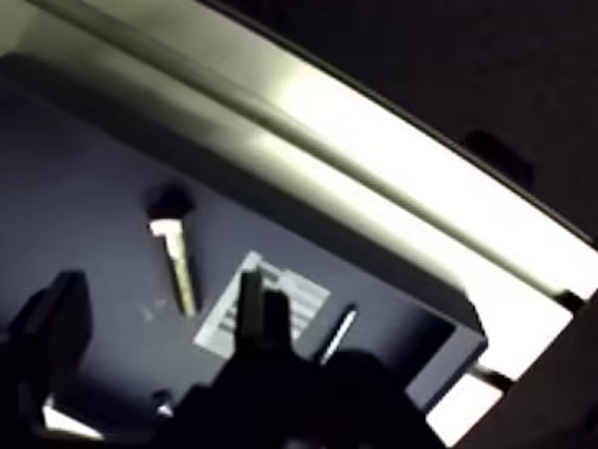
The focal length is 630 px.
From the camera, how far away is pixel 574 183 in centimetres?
124.9

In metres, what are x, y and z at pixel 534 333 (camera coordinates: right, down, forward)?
(0.104, 0.048, 0.262)

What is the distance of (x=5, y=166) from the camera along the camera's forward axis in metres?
0.222

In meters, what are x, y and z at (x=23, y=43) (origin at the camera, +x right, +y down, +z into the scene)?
(-0.101, -0.067, 0.211)

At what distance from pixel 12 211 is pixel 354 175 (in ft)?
0.444

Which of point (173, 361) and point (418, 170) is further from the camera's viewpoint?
point (173, 361)

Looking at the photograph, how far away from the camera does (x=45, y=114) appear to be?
21.4cm

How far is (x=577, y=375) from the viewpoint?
1.460m

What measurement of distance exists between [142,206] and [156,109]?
0.121 ft

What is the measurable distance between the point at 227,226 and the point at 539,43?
1.074 m

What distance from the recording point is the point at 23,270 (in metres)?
0.244

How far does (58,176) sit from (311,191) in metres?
0.096

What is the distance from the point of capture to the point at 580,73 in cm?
114.5

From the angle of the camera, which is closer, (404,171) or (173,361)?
(404,171)

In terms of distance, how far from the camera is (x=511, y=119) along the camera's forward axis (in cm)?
119.5

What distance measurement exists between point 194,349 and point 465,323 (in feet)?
0.366

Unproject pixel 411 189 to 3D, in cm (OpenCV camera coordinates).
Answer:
(4.3, -1.3, 23.9)

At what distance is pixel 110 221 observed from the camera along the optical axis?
23.4 cm

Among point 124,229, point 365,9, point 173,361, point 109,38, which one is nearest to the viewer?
point 109,38

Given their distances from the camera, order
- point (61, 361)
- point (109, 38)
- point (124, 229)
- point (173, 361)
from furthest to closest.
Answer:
point (173, 361)
point (124, 229)
point (109, 38)
point (61, 361)

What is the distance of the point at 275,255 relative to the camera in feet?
0.785

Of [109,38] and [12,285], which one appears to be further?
[12,285]
